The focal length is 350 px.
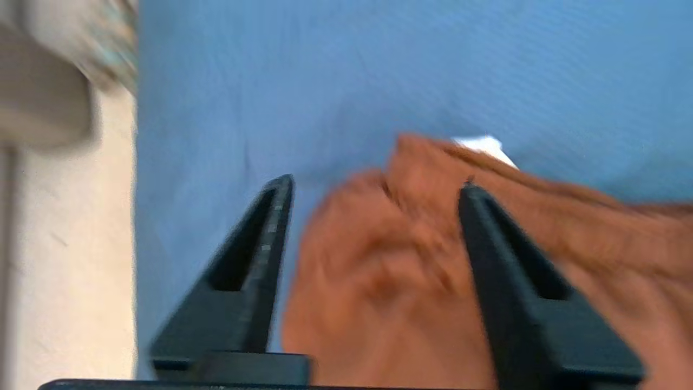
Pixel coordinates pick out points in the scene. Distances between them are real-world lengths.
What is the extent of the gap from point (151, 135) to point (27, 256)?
89.7cm

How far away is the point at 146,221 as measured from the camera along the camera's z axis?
0.269m

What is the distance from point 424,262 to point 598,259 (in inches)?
4.53

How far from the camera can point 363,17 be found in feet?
0.953

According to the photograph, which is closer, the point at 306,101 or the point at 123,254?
the point at 306,101

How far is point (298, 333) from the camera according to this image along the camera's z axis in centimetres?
23.9

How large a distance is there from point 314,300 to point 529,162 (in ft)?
0.629

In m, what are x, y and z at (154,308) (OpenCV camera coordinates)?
(-0.143, 0.079, 0.259)

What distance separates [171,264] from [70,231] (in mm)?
836

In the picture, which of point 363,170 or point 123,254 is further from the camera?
point 123,254

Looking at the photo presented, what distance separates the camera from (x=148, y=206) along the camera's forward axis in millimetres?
269

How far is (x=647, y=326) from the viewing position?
0.217m

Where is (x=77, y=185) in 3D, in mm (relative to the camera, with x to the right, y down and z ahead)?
(-691, -41, 894)

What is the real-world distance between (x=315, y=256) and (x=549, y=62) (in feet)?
0.798

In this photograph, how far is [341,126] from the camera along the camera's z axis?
274 millimetres

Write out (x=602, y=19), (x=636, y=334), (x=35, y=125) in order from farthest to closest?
(x=35, y=125), (x=602, y=19), (x=636, y=334)

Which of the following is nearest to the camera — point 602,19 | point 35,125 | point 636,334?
point 636,334

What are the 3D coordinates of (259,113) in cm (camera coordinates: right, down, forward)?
(-6.9, -6.9, 27.5)

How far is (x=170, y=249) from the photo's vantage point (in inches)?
10.33

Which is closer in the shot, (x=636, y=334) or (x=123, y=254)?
(x=636, y=334)

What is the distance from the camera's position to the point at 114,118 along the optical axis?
91.8cm

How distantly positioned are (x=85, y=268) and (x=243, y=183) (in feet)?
2.757

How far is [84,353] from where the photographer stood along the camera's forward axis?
2.733 feet
